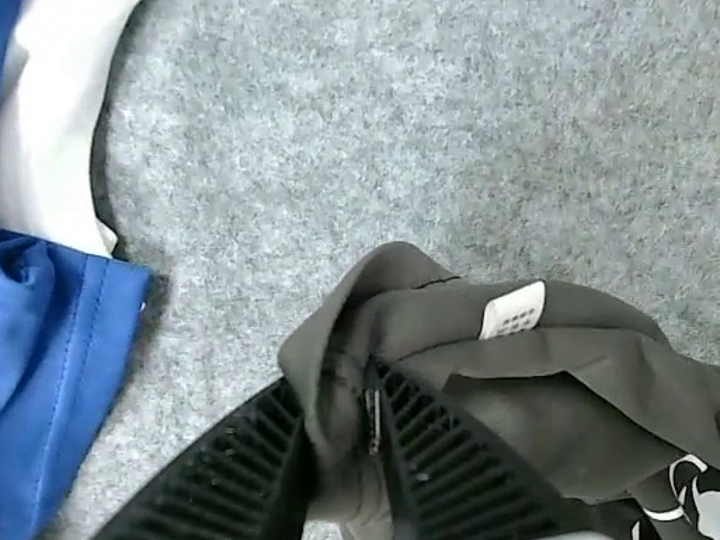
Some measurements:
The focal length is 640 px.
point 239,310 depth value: 21.0 cm
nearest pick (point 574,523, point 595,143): point 574,523
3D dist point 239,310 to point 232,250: 2.0 cm
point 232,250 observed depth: 20.5 cm
